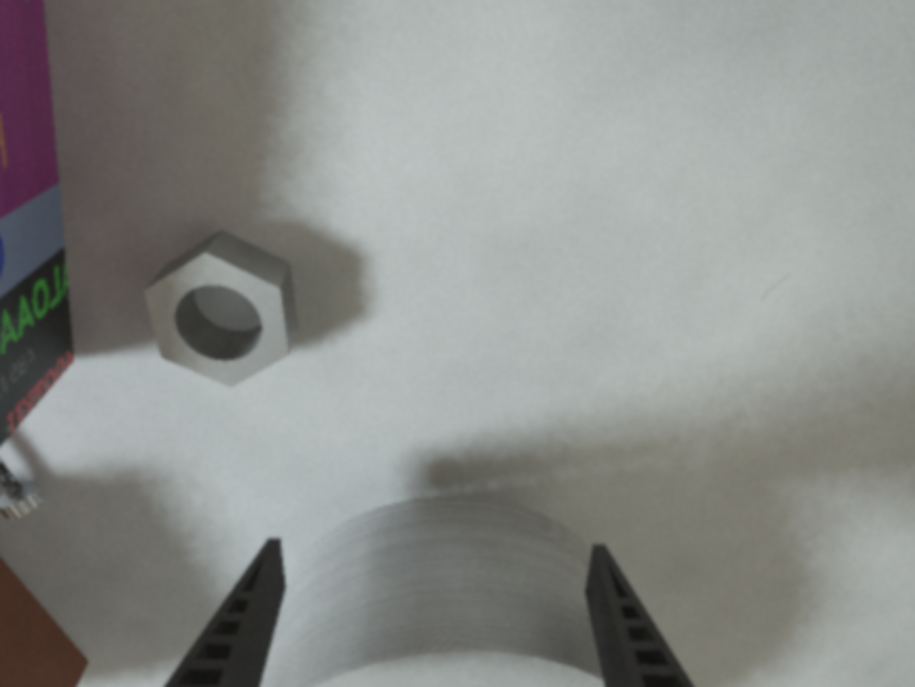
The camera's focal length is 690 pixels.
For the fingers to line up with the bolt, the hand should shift 10 cm left.
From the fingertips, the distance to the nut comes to 7 cm.
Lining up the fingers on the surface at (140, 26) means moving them 5 cm left and 11 cm up.
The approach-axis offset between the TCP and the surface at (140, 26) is 2 cm.
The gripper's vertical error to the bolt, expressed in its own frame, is 1 cm up.
